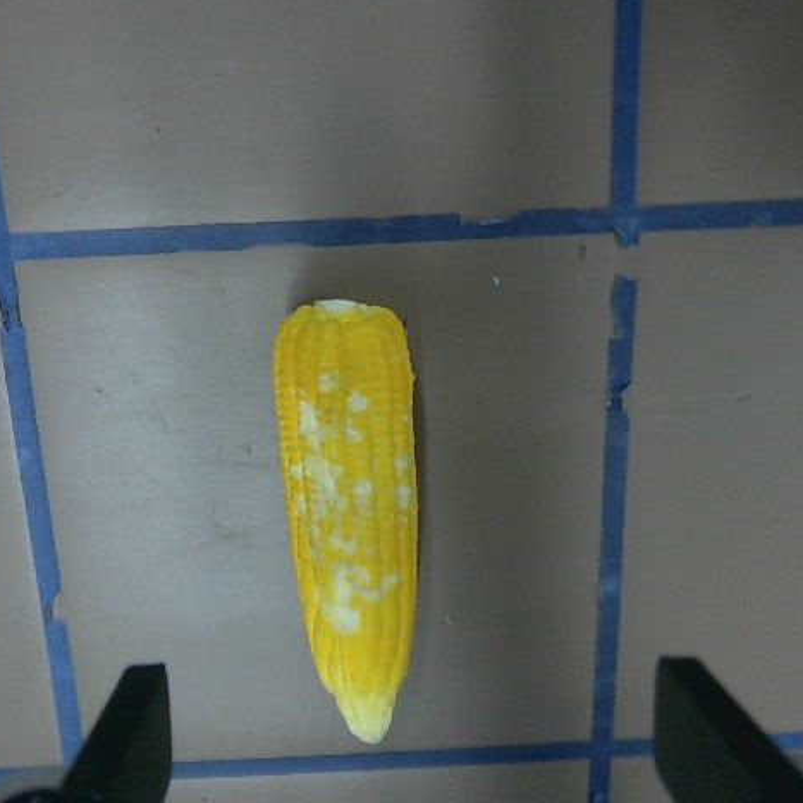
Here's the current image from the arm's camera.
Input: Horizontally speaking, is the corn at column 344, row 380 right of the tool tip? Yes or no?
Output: No
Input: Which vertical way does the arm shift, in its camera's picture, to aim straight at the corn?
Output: Up
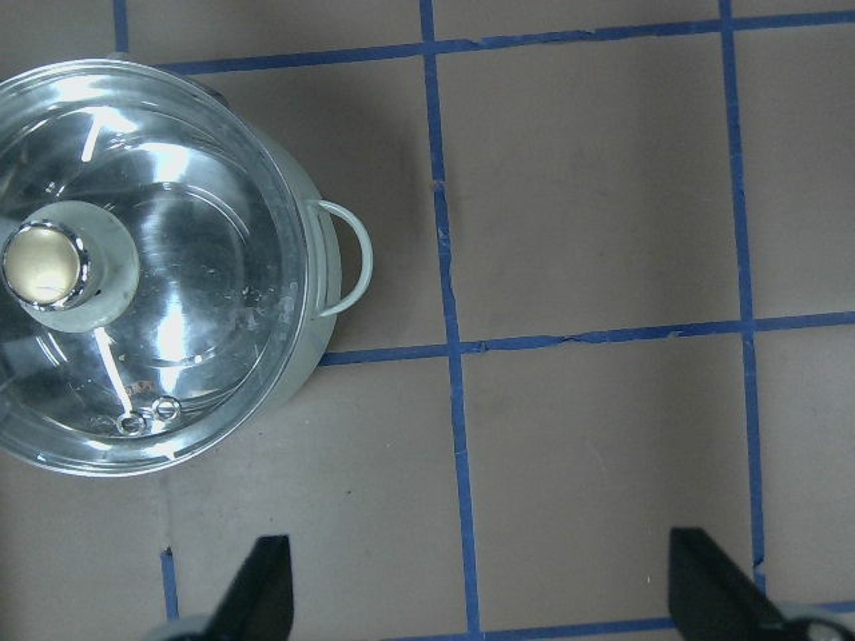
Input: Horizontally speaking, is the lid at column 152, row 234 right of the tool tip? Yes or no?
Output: No
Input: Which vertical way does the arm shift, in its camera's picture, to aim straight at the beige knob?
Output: Up
